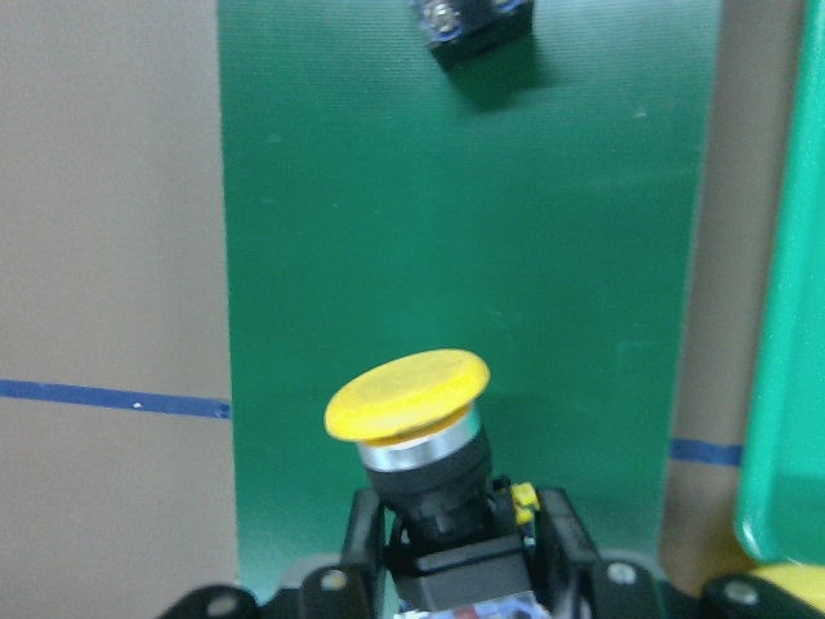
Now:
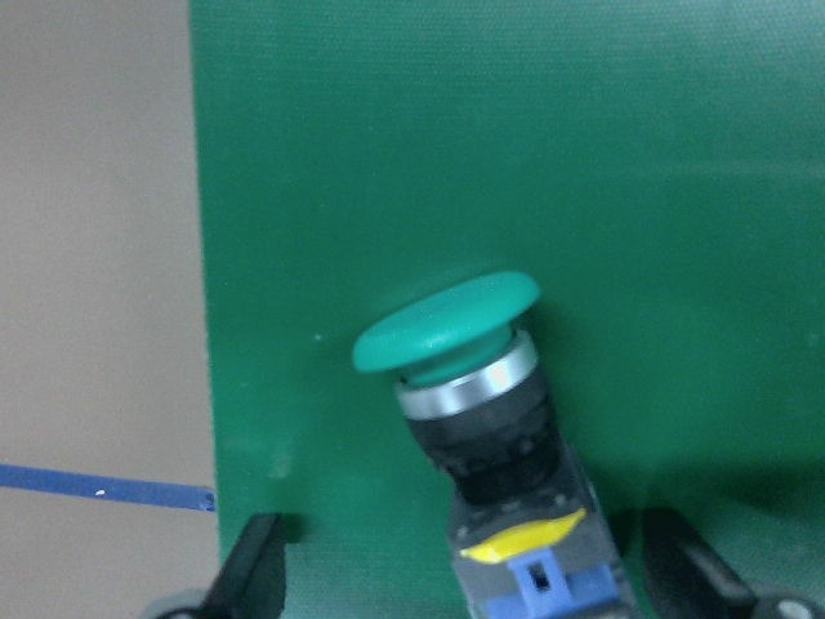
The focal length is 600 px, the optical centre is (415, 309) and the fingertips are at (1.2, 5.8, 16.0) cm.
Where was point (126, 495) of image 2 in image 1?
[159, 407]
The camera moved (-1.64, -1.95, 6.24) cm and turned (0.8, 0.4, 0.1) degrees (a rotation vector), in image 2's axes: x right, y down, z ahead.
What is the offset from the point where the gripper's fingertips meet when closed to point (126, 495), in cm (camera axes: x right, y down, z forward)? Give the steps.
In image 1: (159, 407)
Lens distortion: small
With the camera's turn undone = (159, 407) rotated by (-0.8, -0.4, -0.1) degrees = (154, 416)
Parallax in y = 416 - 495 = -79 px
Pixels from centre = 416 - 309 = 107 px
Depth = (focal length × move down - pixels from centre × move ahead) / parallax = (600 × (-1.95) - 107 × 6.24) / (-79) = (-1170 - 667.68) / (-79) = -1837.68 / (-79) = 23.3 cm
Right of the camera = (x - centre x) × depth / focal length = (126 - 415) × 23.3 / 600 = -11.2 cm
Down from the camera = (y - centre y) × depth / focal length = (495 - 309) × 23.3 / 600 = 7.2 cm
Offset = (right, down, depth) - fingertips = (-11.2, 7.2, 23.3) - (1.2, 5.8, 16.0) = (-12.4, 1.4, 7.3) cm
Between the fingers? no
